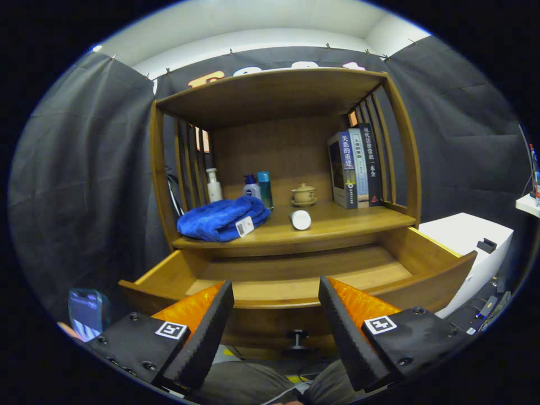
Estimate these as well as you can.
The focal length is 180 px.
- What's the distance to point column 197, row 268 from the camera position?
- ~42.4 centimetres
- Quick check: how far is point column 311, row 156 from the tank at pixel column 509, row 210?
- I don't see any tank in this image.
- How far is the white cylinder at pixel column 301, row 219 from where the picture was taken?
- ~36.6 centimetres
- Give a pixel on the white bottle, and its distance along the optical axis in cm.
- column 213, row 185, 59.0 centimetres
